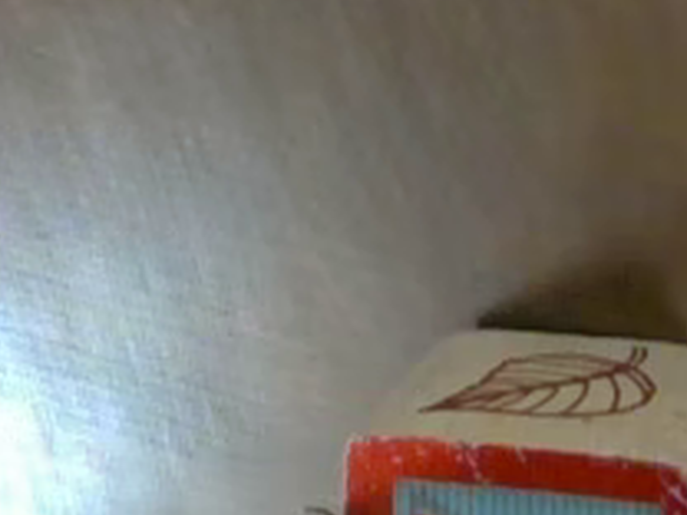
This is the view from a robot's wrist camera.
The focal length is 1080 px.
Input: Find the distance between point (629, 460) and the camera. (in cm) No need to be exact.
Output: About 8 cm.
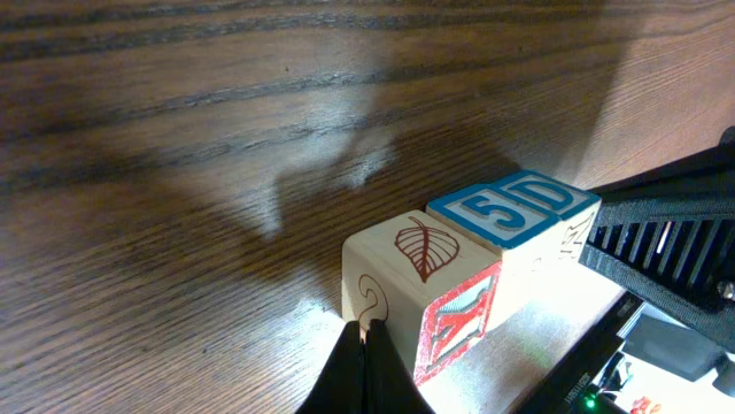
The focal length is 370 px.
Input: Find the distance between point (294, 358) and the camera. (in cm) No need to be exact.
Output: About 11 cm.
